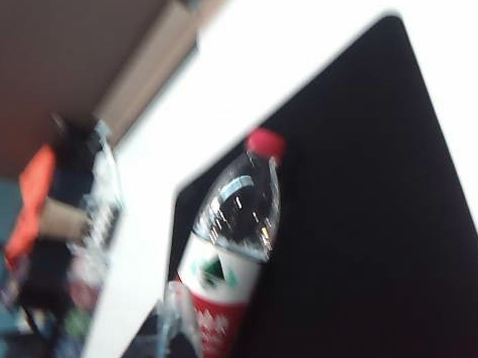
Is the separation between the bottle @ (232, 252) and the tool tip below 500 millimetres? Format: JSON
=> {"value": true}
